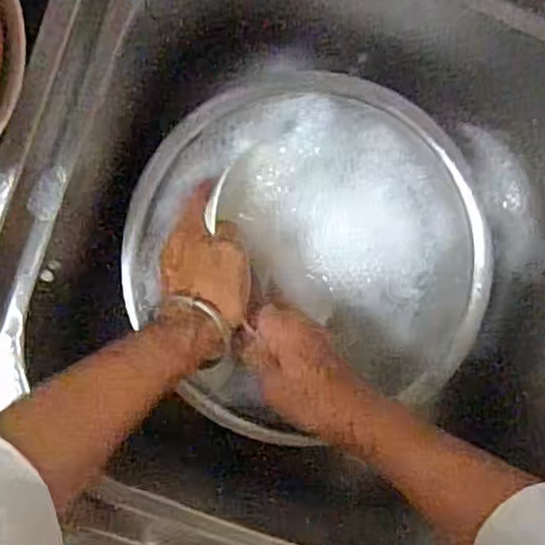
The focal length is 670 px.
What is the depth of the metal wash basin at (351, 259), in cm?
49.5
